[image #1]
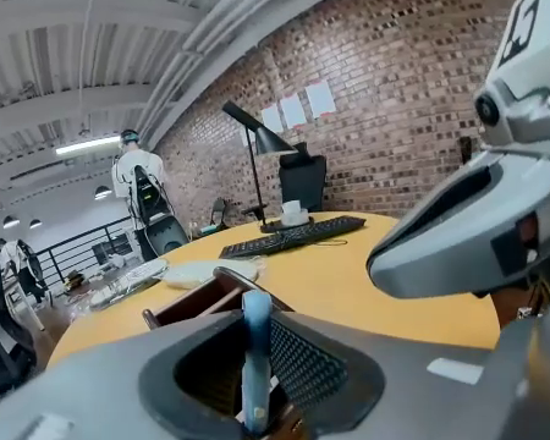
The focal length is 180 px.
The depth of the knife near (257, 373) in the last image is 10.1 cm.
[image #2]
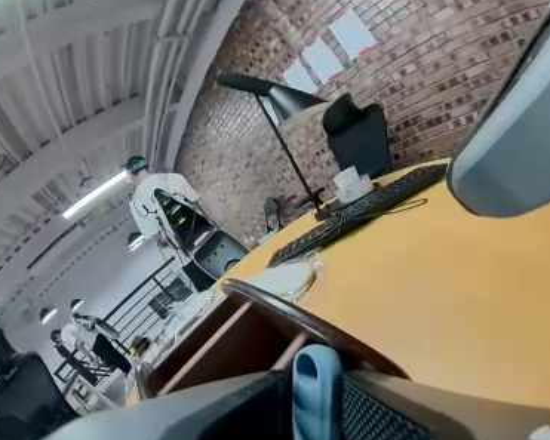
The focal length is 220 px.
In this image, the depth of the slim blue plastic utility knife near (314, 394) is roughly 8.3 cm.
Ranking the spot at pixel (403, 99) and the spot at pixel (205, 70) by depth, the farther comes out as the spot at pixel (205, 70).
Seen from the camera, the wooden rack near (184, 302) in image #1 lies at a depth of 17.7 cm.
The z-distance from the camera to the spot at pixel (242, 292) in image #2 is 15.6 cm.
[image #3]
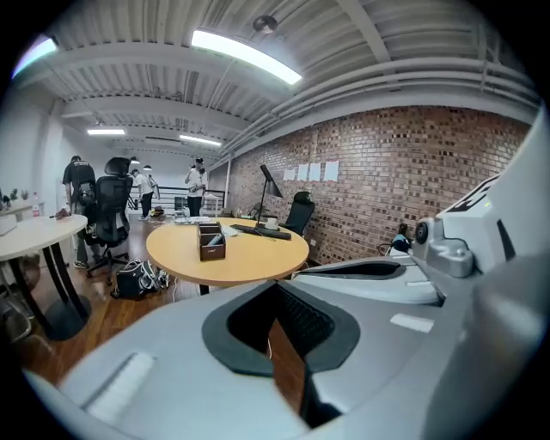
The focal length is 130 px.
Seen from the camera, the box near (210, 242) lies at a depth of 50.0 cm.
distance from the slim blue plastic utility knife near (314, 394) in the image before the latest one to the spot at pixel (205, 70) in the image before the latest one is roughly 306.6 cm
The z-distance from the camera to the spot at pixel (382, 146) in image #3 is 119.6 cm.
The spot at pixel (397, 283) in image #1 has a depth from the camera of 8.4 cm.
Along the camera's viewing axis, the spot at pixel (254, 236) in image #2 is 385.4 cm out.
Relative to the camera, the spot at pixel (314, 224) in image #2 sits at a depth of 67.9 cm.
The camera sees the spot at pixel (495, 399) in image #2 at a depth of 6.6 cm.
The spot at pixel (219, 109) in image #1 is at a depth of 221.2 cm.
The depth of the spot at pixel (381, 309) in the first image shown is 23.8 cm.
